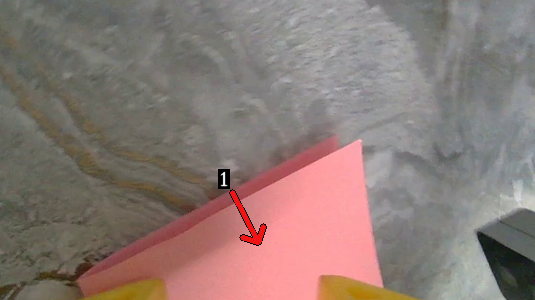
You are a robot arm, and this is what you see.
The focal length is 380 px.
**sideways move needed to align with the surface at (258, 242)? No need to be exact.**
The lateral shift required before the jaws line up with the surface at (258, 242) is 6 mm right.

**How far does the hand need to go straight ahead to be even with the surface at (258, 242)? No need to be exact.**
The forward distance from the fingertips along the gripper's pointing direction to the surface at (258, 242) is 27 mm.

